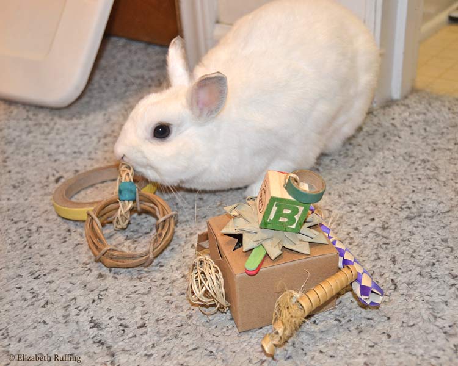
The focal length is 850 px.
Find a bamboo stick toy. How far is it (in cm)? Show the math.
Position in the image: (320, 294)
Edges: (261, 341), (359, 263)
Apparent size = sqrt((359 - 261)^2 + (341 - 263)^2) = 125 px
Actual size: about 8.7 cm
Depth = focal length * actual size / apparent size = 850 * 8.7 / 125 = 59.2 cm
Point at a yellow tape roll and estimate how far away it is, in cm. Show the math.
Position in the image: (82, 184)
Edges: (53, 204), (154, 183)
Apparent size = sqrt((154 - 53)^2 + (204 - 183)^2) = 103 px
Actual size: about 9.4 cm
Depth = focal length * actual size / apparent size = 850 * 9.4 / 103 = 77.6 cm
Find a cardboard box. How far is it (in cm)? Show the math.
Position in the image: (269, 276)
Edges: (197, 247), (336, 271)
Apparent size = sqrt((336 - 197)^2 + (271 - 247)^2) = 141 px
Actual size: about 9.9 cm
Depth = focal length * actual size / apparent size = 850 * 9.9 / 141 = 59.7 cm
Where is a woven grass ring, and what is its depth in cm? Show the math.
Position in the image: (109, 216)
Edges: (87, 243), (174, 218)
Apparent size = sqrt((174 - 87)^2 + (243 - 218)^2) = 91 px
Actual size: about 7.3 cm
Depth = focal length * actual size / apparent size = 850 * 7.3 / 91 = 68.2 cm
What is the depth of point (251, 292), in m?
0.592
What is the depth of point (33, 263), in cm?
70.2
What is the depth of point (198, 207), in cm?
76.6
